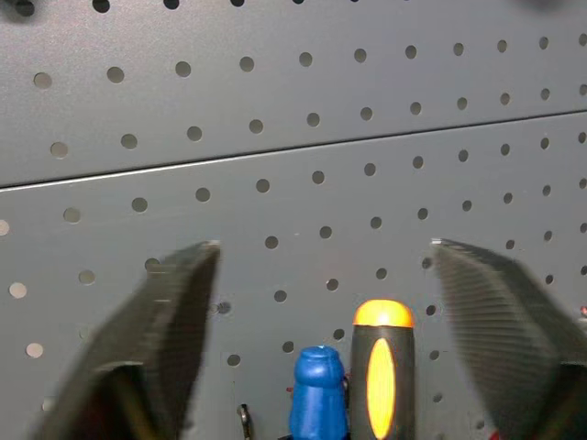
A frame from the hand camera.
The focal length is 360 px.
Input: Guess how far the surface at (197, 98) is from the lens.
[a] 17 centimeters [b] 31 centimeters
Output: a
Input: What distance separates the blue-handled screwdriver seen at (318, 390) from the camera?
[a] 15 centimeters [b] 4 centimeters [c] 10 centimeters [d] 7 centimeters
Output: a
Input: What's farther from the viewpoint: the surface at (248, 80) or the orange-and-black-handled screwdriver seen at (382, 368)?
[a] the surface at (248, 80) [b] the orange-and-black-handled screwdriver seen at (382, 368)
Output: a
